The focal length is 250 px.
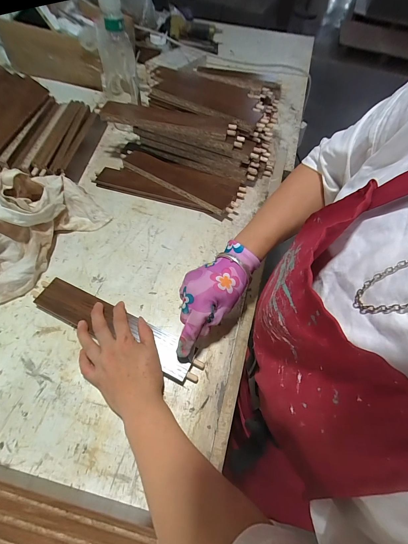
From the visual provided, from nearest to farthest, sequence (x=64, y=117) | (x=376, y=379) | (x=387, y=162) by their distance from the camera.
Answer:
(x=376, y=379)
(x=387, y=162)
(x=64, y=117)

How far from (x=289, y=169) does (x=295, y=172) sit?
12.86 inches

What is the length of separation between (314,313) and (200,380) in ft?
0.768

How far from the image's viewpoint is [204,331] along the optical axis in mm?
341

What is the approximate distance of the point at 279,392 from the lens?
0.208 meters

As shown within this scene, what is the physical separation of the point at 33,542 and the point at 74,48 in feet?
3.214

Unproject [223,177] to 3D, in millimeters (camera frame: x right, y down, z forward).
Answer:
(43, -211, 572)

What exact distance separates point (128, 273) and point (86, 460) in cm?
26.5

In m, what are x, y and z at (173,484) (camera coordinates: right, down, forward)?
(-0.024, 0.170, 0.193)

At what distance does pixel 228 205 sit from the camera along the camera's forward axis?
514 mm

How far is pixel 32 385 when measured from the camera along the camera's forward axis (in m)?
0.326

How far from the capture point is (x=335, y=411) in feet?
0.507

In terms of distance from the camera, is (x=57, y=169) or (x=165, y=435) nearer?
(x=165, y=435)

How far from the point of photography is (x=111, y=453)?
294 mm

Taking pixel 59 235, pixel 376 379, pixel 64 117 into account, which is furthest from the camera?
pixel 64 117

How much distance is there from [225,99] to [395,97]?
423mm

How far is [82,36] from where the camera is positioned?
2.338 ft

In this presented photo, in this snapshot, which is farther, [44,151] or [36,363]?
[44,151]

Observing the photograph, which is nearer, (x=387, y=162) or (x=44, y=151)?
(x=387, y=162)

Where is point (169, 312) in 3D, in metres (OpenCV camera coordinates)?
(-0.057, 0.066, 0.401)

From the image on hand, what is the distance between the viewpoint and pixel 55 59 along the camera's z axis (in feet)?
2.385

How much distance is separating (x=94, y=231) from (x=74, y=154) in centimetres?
22.5

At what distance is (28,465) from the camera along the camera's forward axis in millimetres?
281
